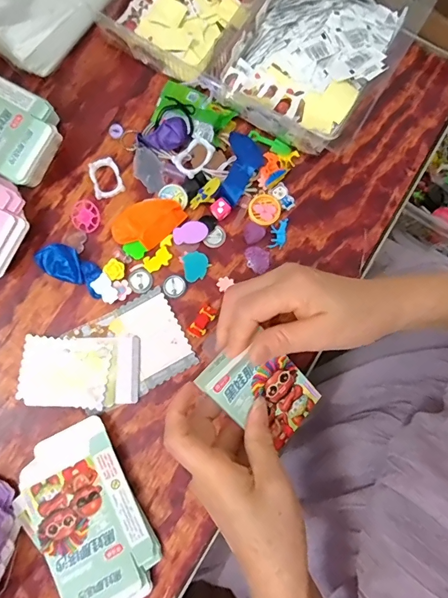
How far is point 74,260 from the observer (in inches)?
15.67

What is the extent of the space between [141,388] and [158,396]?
19 millimetres

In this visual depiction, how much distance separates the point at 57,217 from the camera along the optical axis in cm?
41.6

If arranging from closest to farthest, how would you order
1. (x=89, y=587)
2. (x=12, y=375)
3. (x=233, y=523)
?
(x=233, y=523) → (x=89, y=587) → (x=12, y=375)

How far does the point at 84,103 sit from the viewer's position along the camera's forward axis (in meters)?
0.427

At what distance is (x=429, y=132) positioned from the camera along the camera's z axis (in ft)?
1.413

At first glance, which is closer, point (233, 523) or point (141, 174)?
point (233, 523)

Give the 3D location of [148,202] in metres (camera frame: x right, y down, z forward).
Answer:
(-0.078, -0.101, 0.404)

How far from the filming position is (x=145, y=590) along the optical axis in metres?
0.364

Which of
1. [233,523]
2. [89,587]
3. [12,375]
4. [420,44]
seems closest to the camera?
[233,523]

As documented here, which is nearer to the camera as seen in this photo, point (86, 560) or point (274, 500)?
point (274, 500)

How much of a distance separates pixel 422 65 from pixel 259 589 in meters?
0.526

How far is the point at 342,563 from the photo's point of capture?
14.92 inches

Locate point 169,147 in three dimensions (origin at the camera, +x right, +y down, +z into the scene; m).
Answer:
(-0.059, -0.163, 0.416)

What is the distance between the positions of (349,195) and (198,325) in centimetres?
21.2

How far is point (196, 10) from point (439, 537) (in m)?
0.526

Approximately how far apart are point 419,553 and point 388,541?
2.3 centimetres

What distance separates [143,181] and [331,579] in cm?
42.5

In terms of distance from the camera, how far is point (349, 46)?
389 millimetres

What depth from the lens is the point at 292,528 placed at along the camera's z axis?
0.283 meters

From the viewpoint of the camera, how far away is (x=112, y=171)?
0.420 m

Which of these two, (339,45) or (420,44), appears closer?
(339,45)

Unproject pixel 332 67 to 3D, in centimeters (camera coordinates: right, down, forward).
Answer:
(10.9, -23.2, 38.5)
